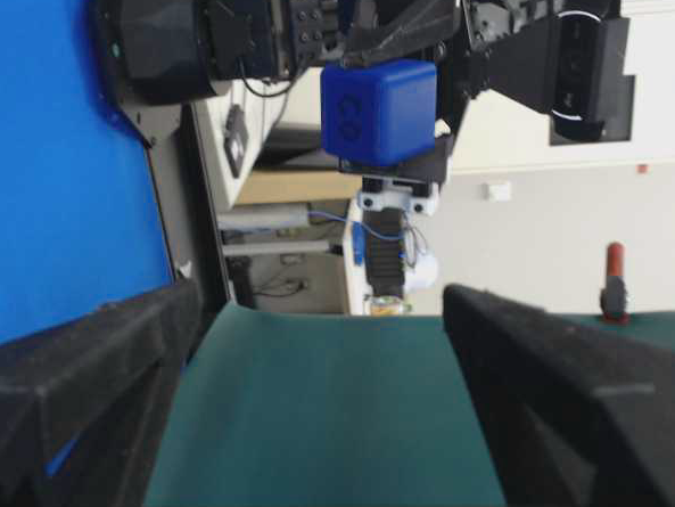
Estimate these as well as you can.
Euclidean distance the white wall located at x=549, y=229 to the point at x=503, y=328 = 278.6 centimeters
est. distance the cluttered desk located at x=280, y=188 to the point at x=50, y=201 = 191.7 centimeters
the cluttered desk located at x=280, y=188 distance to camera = 249.8 centimeters
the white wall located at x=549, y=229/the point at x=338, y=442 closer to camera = the point at x=338, y=442
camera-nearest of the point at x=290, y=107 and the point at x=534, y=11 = the point at x=534, y=11
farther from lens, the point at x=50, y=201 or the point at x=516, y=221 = the point at x=516, y=221
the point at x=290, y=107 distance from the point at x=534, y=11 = 203.7 centimeters
